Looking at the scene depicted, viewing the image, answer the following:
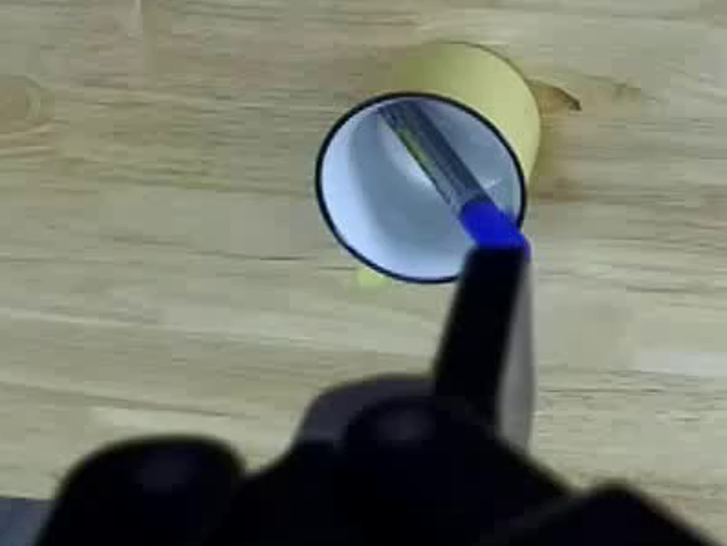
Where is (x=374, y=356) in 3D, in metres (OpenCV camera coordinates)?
(0.008, 0.046, 0.772)

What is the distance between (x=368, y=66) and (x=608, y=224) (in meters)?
0.148

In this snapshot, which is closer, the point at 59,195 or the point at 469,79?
the point at 469,79

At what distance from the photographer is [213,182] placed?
29.25 inches

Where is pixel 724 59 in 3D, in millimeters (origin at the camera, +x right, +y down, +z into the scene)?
(175, -103, 634)

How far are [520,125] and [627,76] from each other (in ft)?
0.210

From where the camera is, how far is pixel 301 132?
71.4 centimetres

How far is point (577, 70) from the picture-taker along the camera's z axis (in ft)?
2.155

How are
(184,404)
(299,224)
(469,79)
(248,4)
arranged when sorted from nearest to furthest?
(469,79) → (248,4) → (299,224) → (184,404)

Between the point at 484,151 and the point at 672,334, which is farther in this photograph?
the point at 672,334

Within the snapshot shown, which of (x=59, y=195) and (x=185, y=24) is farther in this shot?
(x=59, y=195)

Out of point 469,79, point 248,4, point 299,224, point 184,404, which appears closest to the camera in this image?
point 469,79

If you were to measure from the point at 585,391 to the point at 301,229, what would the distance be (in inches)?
7.04

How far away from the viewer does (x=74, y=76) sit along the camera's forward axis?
28.86 inches

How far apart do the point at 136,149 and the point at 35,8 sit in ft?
0.284

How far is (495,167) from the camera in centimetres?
61.9

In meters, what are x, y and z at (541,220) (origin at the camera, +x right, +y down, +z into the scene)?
(0.093, -0.027, 0.704)

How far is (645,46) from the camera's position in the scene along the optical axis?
0.642 m

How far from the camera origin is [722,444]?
0.744 m

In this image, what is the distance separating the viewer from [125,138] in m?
0.743

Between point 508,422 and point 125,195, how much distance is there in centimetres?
64.2

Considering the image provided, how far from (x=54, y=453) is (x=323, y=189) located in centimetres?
31.8

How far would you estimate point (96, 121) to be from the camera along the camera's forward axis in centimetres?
74.2
